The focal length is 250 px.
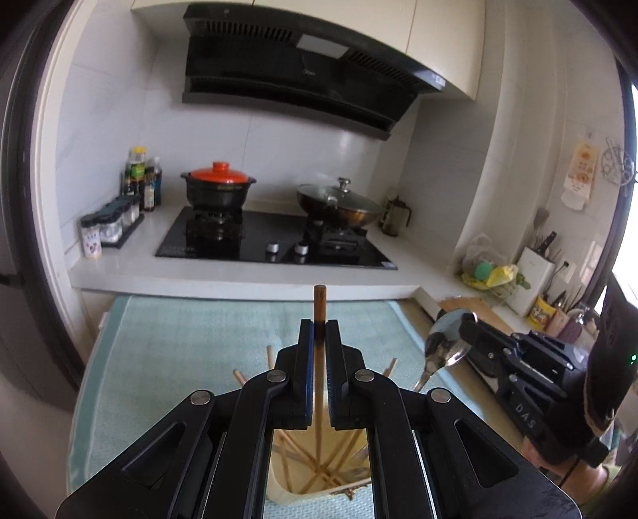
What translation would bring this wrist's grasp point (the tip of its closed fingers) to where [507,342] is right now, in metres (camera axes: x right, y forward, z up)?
(0.145, 0.008, -0.024)

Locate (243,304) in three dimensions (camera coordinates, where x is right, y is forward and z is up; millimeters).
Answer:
(-176, 564, -96)

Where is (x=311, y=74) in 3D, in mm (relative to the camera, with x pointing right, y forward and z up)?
(-19, 688, 673)

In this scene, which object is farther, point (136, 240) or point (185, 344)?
point (136, 240)

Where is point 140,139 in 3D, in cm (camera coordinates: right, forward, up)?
(-73.1, 72.6, 51.7)

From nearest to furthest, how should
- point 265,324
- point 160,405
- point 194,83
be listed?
point 160,405, point 265,324, point 194,83

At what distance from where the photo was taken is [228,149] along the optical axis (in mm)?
894

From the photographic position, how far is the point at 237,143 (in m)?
0.894

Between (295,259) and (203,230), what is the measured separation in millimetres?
297

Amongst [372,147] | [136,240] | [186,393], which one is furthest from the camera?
[372,147]

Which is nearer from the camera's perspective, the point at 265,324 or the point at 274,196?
the point at 265,324

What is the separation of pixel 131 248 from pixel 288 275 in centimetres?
45.7

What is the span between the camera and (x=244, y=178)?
0.715 meters

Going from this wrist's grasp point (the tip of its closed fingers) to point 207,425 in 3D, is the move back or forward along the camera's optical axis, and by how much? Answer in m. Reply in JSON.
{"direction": "back", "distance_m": 0.073}

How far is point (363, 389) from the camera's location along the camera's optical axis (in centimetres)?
7.4

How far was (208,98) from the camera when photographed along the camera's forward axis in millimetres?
692

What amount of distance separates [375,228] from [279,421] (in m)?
1.195

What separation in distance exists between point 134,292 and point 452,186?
44.52 inches

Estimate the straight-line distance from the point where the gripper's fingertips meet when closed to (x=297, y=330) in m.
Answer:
0.425

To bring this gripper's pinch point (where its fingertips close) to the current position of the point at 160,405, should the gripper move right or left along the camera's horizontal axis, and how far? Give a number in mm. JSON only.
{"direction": "left", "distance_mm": 252}

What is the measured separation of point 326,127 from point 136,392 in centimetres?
111.7

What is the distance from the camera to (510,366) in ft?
0.389

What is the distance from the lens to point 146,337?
1.289 ft

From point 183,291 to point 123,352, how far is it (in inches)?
8.22

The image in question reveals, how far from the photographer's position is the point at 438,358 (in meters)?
0.194

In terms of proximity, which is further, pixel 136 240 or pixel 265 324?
pixel 136 240

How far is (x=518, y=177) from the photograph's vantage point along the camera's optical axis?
70.3 centimetres
